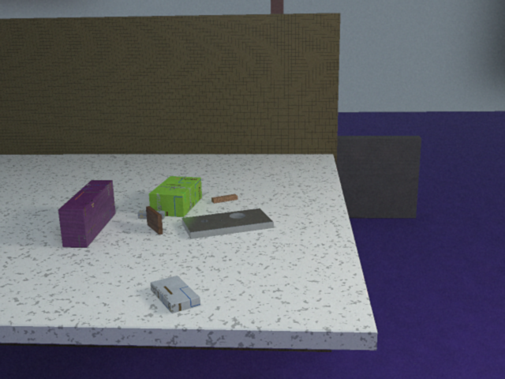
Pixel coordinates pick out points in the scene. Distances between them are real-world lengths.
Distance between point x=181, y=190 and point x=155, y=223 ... 11.9 centimetres
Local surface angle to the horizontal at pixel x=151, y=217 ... 89°
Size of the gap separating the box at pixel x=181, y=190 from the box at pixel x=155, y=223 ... 4.8 centimetres
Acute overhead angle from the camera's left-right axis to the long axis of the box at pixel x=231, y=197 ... 24°
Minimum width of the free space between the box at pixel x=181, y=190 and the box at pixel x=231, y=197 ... 2.7 centimetres
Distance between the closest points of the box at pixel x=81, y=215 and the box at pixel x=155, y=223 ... 8.0 centimetres
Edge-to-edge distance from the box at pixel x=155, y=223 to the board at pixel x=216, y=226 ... 4.3 centimetres
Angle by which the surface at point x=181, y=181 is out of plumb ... 90°
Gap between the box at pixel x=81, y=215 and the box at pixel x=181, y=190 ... 7.3 centimetres
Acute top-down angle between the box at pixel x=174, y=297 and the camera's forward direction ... 29°
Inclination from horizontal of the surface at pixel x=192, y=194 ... 90°
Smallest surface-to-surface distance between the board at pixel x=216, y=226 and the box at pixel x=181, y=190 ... 3.5 centimetres
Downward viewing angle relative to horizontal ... 18°
